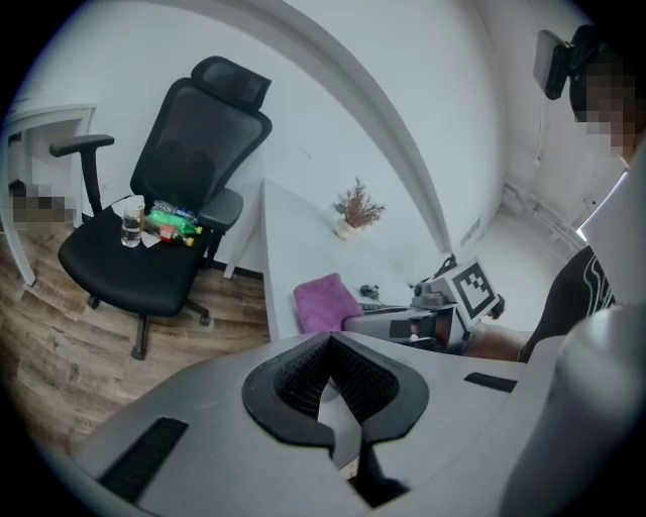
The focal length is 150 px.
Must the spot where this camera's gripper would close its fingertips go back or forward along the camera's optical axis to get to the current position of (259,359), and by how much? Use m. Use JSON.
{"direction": "back", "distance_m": 0.045}

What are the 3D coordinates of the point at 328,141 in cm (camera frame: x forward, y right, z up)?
(74.6, 0.6, 66.0)

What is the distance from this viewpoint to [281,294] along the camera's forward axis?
0.723 feet

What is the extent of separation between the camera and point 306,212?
698mm

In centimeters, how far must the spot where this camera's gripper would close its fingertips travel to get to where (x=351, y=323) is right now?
6.5

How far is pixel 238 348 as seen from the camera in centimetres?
72.6

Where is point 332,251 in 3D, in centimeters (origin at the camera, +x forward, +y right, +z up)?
(51.4, 1.7, 2.0)

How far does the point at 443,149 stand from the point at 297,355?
1471 millimetres

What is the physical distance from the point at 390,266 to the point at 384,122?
37.77 inches

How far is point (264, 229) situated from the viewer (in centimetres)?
34.6

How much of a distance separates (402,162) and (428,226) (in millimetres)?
1008

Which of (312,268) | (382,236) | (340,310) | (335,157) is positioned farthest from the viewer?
(382,236)

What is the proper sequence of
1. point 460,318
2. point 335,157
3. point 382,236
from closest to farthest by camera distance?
point 460,318
point 335,157
point 382,236

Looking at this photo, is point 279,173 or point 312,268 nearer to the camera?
point 312,268

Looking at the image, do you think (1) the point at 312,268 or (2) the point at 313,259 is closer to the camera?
(1) the point at 312,268

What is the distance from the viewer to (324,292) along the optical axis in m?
0.20

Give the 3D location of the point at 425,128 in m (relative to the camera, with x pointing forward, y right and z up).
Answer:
(0.702, 0.627, 0.829)

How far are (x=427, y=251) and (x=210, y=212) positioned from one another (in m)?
2.48

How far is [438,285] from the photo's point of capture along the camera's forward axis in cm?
15.9

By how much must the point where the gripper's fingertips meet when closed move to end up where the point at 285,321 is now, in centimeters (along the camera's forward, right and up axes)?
(7.7, -6.3, -3.0)

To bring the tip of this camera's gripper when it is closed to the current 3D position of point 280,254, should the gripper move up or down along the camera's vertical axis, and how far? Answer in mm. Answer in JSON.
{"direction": "up", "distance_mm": 59}

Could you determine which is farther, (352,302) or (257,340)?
(257,340)

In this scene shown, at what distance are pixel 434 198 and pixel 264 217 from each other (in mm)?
1532

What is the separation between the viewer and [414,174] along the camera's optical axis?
109.1 cm

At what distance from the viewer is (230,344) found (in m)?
0.71

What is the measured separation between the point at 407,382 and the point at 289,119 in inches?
37.75

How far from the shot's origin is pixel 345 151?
81.5 cm
